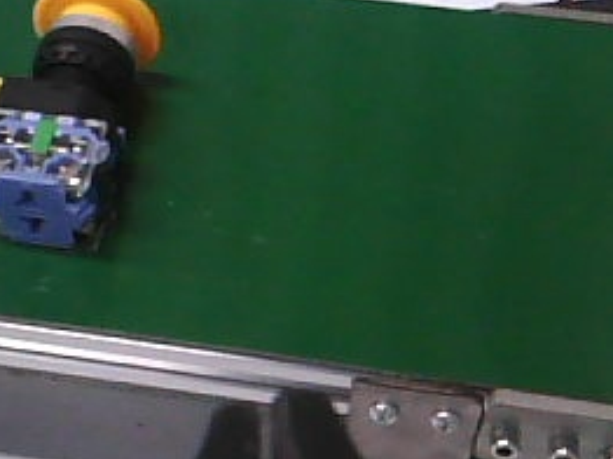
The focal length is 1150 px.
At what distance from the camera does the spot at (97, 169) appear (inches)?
11.8 inches
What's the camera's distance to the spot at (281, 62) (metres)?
0.365 metres
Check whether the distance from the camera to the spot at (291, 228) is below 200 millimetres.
no
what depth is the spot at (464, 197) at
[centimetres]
33.5 centimetres
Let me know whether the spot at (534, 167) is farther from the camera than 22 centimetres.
yes
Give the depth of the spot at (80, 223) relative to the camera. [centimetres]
30.3 centimetres
